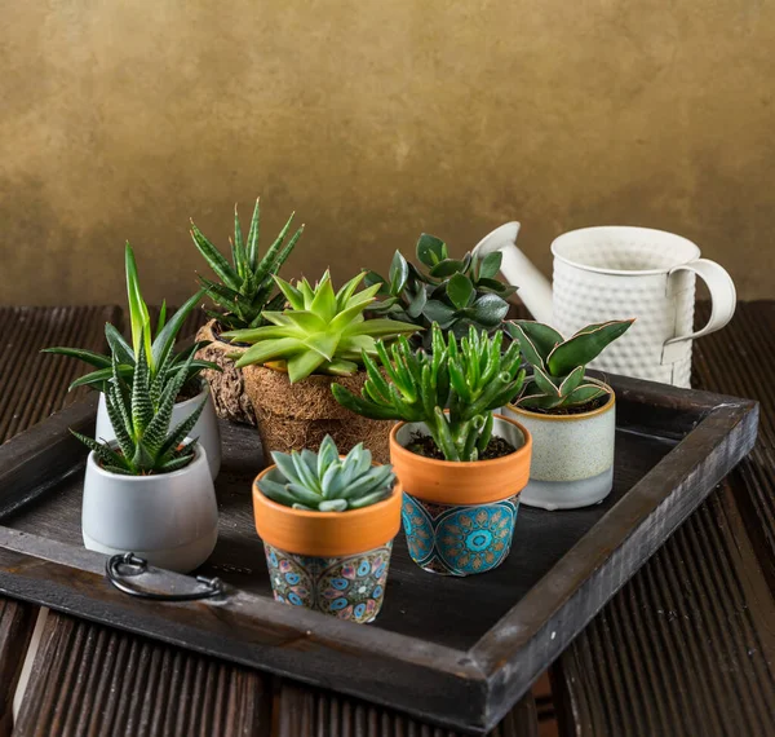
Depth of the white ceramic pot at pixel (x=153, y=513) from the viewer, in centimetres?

106.6cm or so.

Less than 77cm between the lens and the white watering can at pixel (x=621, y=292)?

no

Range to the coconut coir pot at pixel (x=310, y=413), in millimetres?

About 1159mm from the camera.

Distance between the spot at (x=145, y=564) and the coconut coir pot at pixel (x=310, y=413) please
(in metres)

Somewhere around 0.168m.

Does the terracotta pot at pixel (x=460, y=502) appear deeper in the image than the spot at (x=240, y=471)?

no

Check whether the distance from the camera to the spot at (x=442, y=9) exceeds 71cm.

yes

